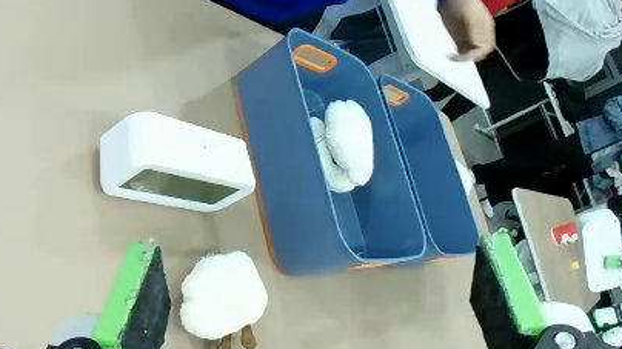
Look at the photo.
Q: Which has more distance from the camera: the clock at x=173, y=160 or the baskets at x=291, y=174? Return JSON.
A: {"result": "baskets"}
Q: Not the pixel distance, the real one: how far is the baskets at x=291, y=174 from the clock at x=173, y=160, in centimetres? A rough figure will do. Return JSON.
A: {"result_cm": 17}
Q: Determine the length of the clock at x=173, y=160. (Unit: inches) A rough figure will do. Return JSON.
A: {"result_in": 5}
